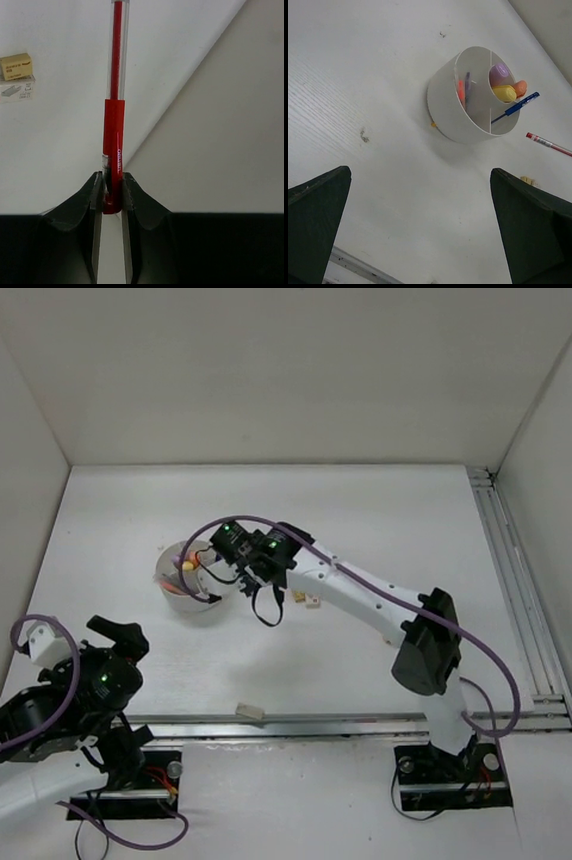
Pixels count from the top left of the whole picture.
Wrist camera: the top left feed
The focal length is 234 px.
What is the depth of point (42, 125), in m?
0.373
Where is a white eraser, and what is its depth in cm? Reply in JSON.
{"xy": [8, 89], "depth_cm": 26.5}
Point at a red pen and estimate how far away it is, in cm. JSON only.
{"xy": [116, 101], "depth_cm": 11.8}
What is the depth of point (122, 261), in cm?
77.0
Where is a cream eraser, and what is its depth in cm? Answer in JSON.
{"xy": [15, 64], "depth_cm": 25.0}
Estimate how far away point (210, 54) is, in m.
0.518
